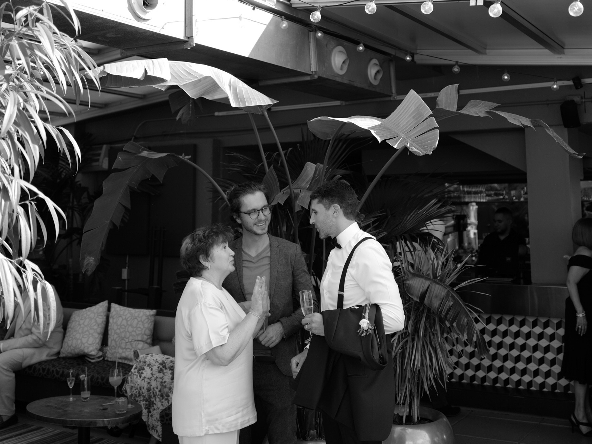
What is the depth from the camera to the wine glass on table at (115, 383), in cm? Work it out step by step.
Edges: (119, 368), (112, 403)
Actual size across the line of sight ≈ 23.8 cm
Size in the image = √((119 - 112)² + (403 - 368)²) = 36 px
Focal length ≈ 790 px
Distance from the camera = focal length · actual size / size in the image = 790 · 23.8 / 36 = 522.3 cm
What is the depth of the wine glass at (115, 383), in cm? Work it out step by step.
Edges: (118, 362), (112, 401)
Actual size across the line of sight ≈ 25.9 cm
Size in the image = √((118 - 112)² + (401 - 362)²) = 39 px
Distance from the camera = focal length · actual size / size in the image = 790 · 25.9 / 39 = 524.6 cm
